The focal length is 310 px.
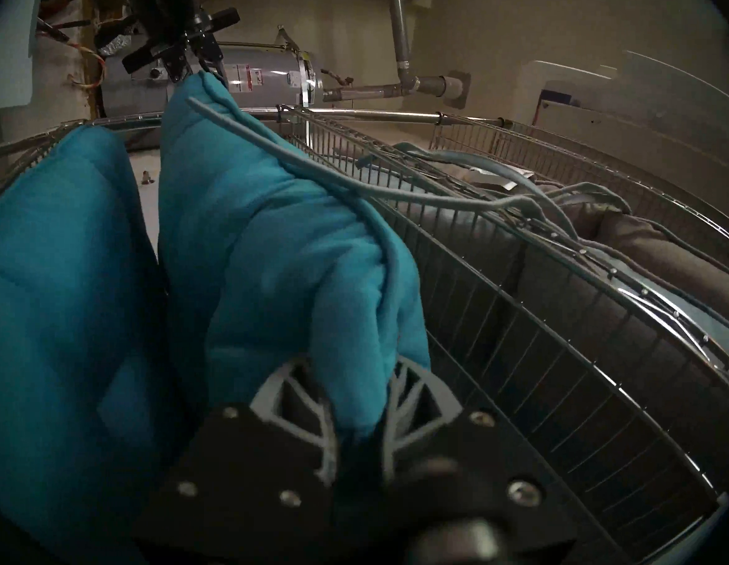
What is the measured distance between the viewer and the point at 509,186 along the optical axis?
1.002 feet

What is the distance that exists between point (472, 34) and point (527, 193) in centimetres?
271.3

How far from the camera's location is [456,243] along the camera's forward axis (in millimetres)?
252

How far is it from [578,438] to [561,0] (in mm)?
2455

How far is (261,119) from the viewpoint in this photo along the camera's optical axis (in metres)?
0.49

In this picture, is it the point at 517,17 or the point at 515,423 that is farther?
the point at 517,17

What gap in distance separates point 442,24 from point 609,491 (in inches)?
124.28

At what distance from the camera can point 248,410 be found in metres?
0.08

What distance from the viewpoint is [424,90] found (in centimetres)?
220.9

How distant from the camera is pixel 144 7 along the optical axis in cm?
22.5

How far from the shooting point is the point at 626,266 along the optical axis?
0.638 ft

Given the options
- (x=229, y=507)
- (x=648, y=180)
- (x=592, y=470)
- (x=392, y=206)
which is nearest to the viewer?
(x=229, y=507)

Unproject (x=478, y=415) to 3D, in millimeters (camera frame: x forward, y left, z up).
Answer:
(78, -30, -35)

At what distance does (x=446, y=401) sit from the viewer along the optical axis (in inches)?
3.33

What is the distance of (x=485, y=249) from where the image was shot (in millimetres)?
225

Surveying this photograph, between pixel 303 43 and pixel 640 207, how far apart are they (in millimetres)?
2705

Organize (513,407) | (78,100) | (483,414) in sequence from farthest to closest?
(78,100)
(513,407)
(483,414)

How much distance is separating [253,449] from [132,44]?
242.6cm

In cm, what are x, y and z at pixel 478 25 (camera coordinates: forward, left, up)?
(197.2, -88.6, 195.0)

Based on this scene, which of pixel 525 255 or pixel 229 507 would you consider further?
pixel 525 255

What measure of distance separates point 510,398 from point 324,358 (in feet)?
0.68

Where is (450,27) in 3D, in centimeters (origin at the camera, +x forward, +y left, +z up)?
(218.8, -72.9, 211.7)
